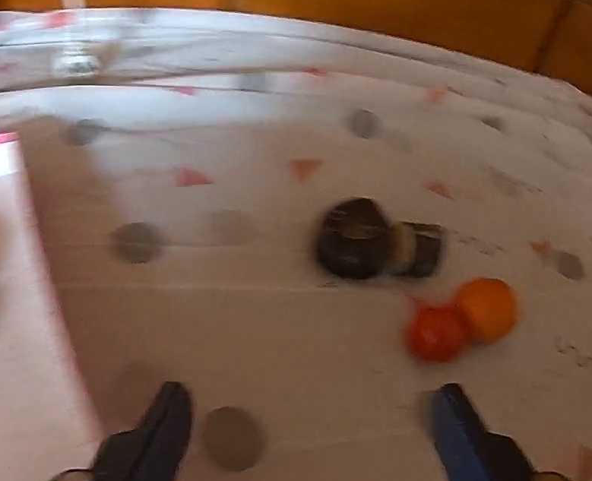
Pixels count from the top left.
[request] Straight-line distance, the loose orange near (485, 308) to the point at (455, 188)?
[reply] 0.143 metres
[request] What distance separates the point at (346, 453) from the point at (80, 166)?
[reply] 0.237 metres
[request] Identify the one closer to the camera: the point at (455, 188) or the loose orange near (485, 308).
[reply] The loose orange near (485, 308)
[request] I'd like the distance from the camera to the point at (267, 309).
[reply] 0.239 metres
